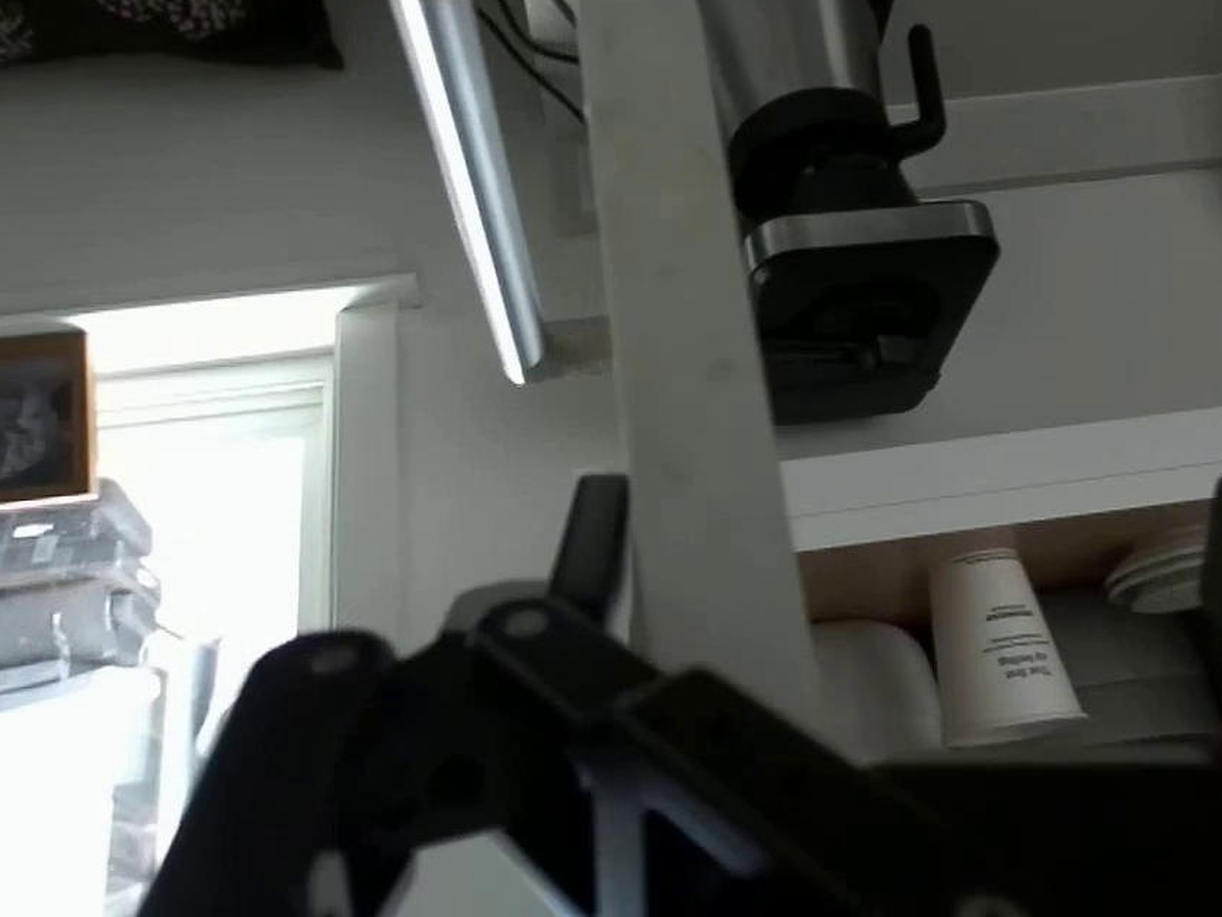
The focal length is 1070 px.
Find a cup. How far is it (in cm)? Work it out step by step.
Pixel: (1005, 648)
Endpoints: (970, 554), (1016, 737)
Size in the image = √((1016 − 970)² + (737 − 554)²) = 189 px
True size ≈ 10.0 cm
Distance = focal length × true size ÷ size in the image = 1070 × 10.0 ÷ 189 = 56.6 cm
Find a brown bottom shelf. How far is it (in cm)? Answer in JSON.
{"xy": [873, 574], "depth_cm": 60.4}
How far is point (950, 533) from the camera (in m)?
0.56
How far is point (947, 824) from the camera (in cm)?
7.6
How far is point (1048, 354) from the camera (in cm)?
101.5
